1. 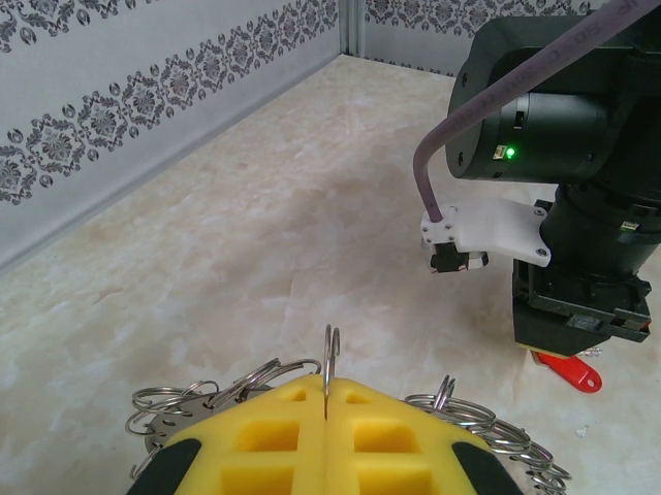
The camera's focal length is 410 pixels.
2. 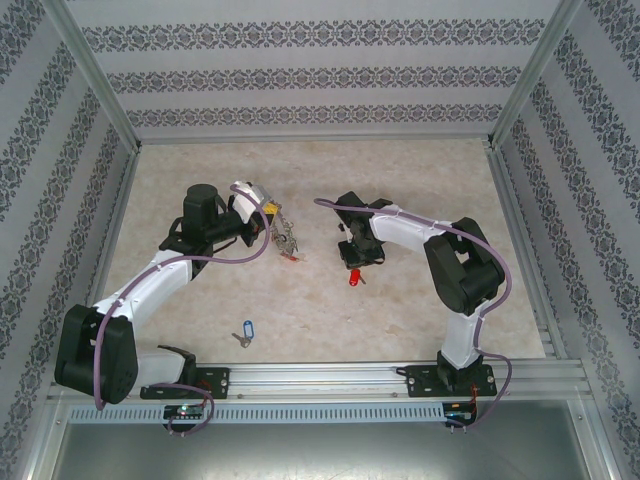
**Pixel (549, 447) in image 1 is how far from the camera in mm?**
269mm

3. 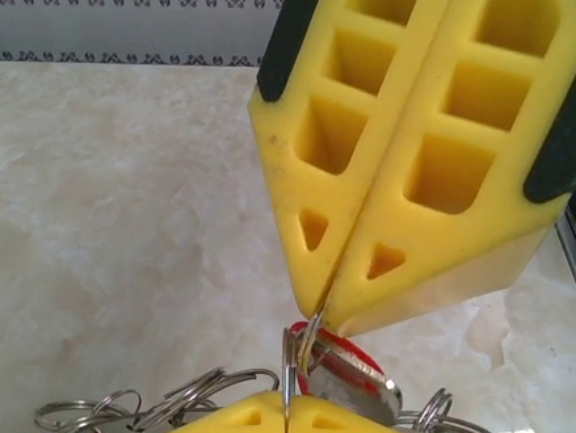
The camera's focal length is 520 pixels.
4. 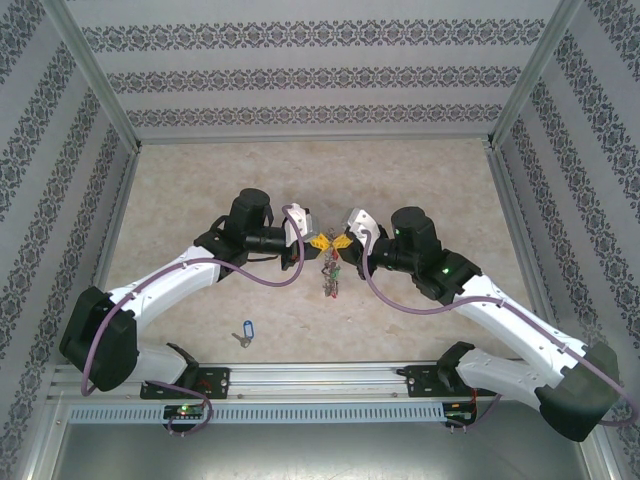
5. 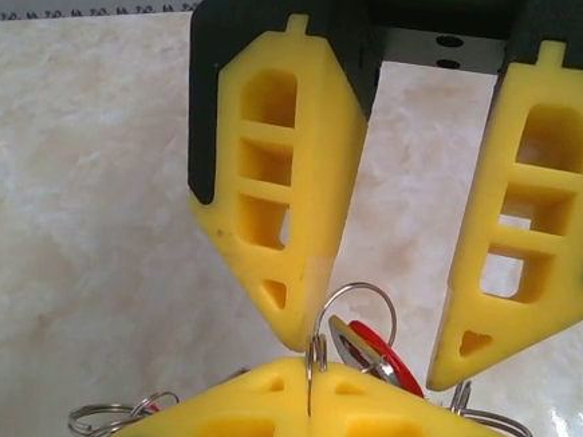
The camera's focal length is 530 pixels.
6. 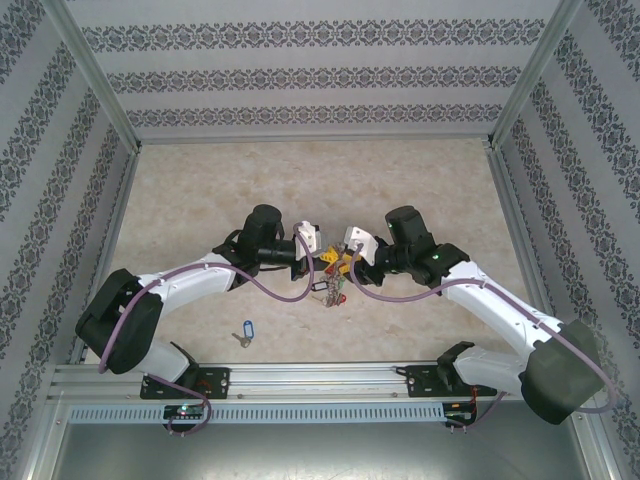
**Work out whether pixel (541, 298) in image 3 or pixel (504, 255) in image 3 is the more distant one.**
pixel (541, 298) in image 3

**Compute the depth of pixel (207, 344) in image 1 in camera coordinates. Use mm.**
340mm

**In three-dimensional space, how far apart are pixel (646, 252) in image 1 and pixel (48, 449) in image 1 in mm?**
401mm

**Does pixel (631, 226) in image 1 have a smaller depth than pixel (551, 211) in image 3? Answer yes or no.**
no

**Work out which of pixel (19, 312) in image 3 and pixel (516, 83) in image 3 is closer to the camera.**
pixel (516, 83) in image 3

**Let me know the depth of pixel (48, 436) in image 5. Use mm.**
266mm

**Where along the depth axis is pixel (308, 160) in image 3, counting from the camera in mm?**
86mm

